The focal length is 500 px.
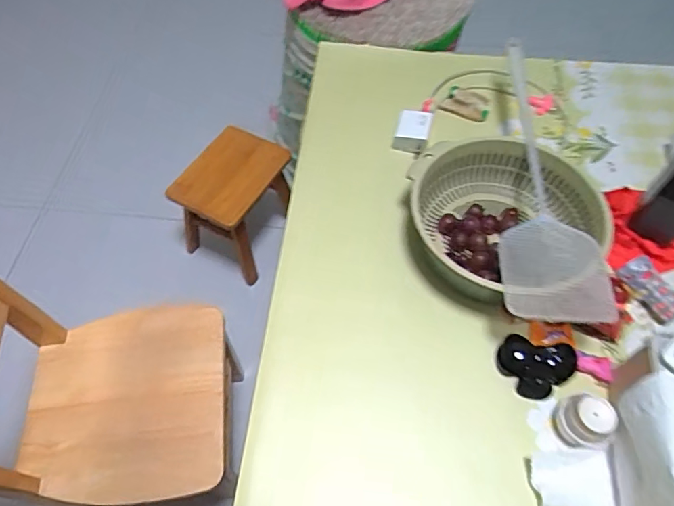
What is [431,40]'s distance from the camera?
883 mm

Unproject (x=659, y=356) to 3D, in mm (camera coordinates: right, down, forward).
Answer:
(304, 97, 480)

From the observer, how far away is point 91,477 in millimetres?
692

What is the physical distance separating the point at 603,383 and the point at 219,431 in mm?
509

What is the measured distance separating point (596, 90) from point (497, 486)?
0.66m

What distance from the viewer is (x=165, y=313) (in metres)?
0.80

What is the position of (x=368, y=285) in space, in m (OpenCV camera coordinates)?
(0.041, 0.043, 0.661)

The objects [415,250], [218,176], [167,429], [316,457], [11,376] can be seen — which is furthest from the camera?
[218,176]

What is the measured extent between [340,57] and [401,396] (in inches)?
22.52

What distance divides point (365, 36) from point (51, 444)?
807 mm

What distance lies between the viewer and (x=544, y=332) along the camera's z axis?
58.6 centimetres

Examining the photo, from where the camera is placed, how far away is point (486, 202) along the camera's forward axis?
69.2cm

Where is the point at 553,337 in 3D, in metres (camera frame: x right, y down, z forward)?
(0.247, 0.097, 0.579)

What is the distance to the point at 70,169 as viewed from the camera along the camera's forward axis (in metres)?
2.04

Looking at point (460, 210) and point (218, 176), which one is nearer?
point (460, 210)

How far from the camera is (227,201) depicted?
99.5 cm

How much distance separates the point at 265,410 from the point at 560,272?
0.38m

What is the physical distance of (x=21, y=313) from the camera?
699 mm

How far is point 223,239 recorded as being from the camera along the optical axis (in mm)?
1111

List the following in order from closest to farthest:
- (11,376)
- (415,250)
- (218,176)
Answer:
(415,250), (11,376), (218,176)

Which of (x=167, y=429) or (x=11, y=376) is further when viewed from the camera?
(x=11, y=376)

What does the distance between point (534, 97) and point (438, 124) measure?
167mm

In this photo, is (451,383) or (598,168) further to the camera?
(598,168)
